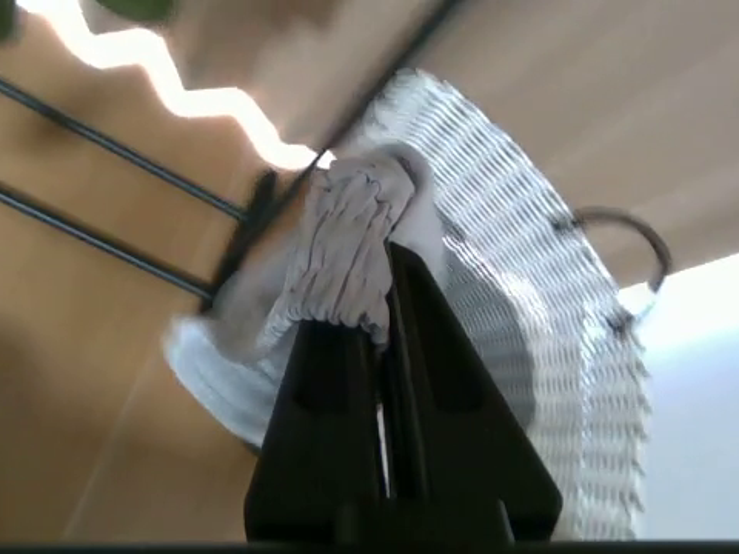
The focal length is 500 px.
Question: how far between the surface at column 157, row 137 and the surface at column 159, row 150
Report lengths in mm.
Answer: About 19 mm.

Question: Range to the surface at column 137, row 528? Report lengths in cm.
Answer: About 62.0 cm from the camera.

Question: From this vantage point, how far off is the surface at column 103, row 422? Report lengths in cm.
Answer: Close to 62.9 cm.

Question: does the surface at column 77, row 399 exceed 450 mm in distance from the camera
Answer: Yes.

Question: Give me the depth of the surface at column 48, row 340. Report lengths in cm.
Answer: Depth: 61.6 cm.

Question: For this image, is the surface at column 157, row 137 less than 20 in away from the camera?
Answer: No.

